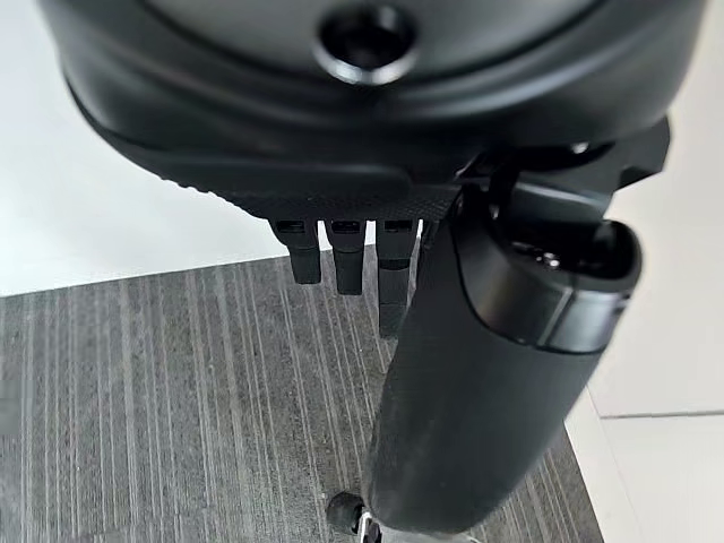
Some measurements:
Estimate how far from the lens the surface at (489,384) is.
0.072 m.
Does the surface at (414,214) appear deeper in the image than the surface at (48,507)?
Nope.
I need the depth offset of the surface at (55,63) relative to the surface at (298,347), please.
-0.310 m.
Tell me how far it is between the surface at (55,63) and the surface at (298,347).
0.479 m.
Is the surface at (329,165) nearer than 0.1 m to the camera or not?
Yep.
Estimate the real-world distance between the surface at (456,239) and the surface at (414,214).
0.021 m.
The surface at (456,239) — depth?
0.066 m.
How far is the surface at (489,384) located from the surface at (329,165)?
0.054 m.
